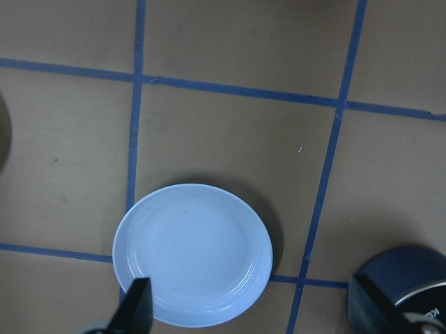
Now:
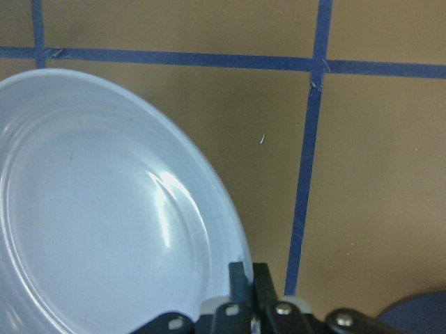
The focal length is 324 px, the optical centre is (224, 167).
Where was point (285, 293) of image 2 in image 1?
[304, 252]
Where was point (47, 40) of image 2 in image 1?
[145, 69]
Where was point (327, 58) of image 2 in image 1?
[347, 99]
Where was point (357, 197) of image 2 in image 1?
[357, 189]
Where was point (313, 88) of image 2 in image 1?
[336, 118]
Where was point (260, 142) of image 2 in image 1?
[299, 151]
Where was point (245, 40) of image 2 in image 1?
[295, 83]
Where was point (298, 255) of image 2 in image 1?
[316, 226]
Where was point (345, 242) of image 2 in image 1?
[347, 218]
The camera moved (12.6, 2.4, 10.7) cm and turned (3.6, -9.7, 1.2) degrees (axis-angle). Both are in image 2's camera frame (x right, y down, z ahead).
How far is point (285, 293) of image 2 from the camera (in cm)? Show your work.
In image 1: (304, 252)
Lens distortion: small
Corrected for the turn = (304, 252) rotated by (-3.6, 9.7, -1.2) degrees = (370, 278)
Disparity in x = 370 - 285 = 85 px
Pixels from centre = 370 - 224 = 146 px
Depth = (focal length * move right - pixels from centre * move ahead) / disparity = (324 * 12.6 - 146 * 10.7) / 85 = (4082.4 - 1562.2) / 85 = 2520.2 / 85 = 29.6 cm
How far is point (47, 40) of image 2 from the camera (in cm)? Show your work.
In image 1: (145, 69)
Lens distortion: small
Corrected for the turn = (145, 69) rotated by (-3.6, 9.7, -1.2) degrees = (200, 94)
Disparity in x = 200 - 47 = 153 px
Pixels from centre = 200 - 224 = -24 px
Depth = (focal length * move right - pixels from centre * move ahead) / disparity = (324 * 12.6 - (-24) * 10.7) / 153 = (4082.4 - (-256.8)) / 153 = 4339.2 / 153 = 28.4 cm
